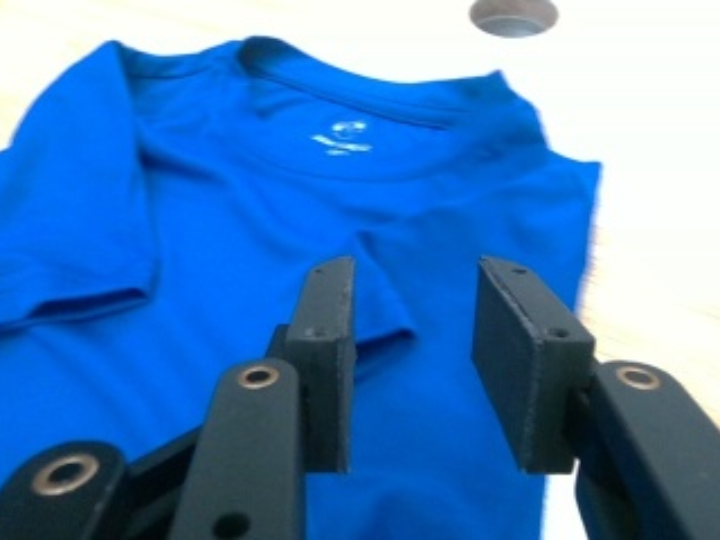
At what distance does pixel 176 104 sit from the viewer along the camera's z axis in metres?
0.24

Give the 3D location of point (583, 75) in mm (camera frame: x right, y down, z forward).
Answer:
(108, -94, 232)

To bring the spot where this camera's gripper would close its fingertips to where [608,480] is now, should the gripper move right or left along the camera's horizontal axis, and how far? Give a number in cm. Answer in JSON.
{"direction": "right", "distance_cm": 2.2}

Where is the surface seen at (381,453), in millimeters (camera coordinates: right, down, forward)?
(6, 54, 143)

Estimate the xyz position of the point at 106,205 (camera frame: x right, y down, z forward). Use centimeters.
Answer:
(-10.4, -2.6, 20.3)

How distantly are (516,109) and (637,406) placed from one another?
15.7 cm

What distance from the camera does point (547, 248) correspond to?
0.18 metres

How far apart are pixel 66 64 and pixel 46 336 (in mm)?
184

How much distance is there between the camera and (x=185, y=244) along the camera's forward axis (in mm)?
195

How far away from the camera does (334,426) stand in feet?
0.25

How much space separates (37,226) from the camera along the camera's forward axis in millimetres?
204

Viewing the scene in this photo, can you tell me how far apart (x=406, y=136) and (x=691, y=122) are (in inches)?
4.88

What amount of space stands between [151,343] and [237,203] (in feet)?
0.22

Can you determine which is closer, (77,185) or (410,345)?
(410,345)

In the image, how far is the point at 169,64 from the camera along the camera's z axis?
25.9 cm

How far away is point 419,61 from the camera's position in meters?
0.25

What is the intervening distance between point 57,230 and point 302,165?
0.338 ft

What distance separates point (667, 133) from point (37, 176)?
0.27m

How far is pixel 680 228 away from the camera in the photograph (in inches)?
6.99

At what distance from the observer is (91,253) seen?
7.63 inches

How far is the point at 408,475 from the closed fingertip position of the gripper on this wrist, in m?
0.06

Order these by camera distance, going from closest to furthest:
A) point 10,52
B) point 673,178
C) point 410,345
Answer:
point 410,345
point 673,178
point 10,52

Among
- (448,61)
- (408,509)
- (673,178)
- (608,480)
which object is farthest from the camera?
(448,61)

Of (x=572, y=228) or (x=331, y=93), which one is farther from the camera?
(x=331, y=93)

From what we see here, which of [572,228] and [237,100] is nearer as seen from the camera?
[572,228]

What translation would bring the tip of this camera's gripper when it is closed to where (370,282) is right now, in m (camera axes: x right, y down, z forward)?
(-0.008, -0.002, 0.060)

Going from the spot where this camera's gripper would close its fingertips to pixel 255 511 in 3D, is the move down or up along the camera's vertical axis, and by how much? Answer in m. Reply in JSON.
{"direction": "down", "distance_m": 0.017}
